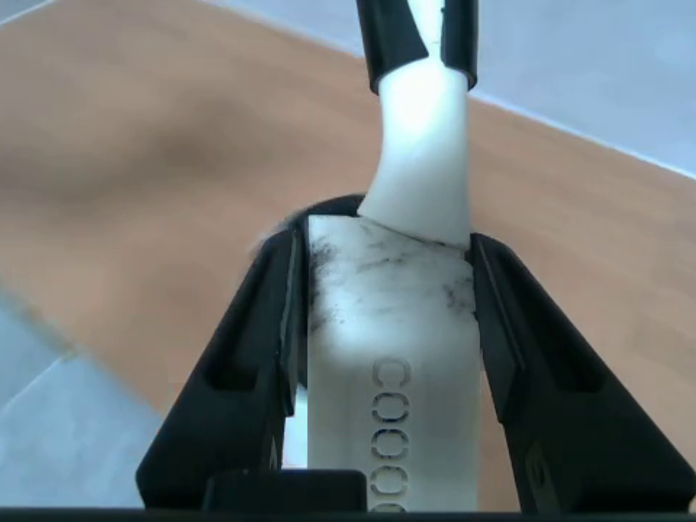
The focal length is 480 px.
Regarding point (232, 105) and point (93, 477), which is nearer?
point (232, 105)

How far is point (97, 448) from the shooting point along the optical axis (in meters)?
1.165

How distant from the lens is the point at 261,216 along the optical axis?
21.32 inches

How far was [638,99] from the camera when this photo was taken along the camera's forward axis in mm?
531

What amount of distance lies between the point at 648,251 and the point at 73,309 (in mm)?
598

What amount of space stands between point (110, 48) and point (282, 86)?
1.087 feet

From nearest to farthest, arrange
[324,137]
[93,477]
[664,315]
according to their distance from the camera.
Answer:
[664,315] < [324,137] < [93,477]

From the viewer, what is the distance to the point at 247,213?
544 millimetres

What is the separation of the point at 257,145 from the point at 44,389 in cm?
104.3

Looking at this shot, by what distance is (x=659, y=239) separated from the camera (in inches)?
20.21

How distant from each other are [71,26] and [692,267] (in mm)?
1038

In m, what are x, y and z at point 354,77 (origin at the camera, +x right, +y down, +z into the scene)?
(0.010, -0.285, 0.731)

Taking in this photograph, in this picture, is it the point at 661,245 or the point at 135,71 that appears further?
the point at 135,71

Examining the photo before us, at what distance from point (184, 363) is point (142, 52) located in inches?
24.01

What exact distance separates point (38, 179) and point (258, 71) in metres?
0.354

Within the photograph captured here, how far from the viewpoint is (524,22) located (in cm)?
54.7

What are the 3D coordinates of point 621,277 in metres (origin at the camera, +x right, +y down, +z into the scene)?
(0.281, 0.017, 0.483)

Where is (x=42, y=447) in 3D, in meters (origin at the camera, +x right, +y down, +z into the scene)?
(-0.766, 0.468, 1.186)

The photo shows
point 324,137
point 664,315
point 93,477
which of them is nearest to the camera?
point 664,315

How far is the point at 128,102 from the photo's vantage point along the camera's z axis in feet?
2.297

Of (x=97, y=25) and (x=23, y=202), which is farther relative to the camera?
(x=97, y=25)

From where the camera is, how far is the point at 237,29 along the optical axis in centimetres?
84.1

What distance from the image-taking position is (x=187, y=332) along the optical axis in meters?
0.445
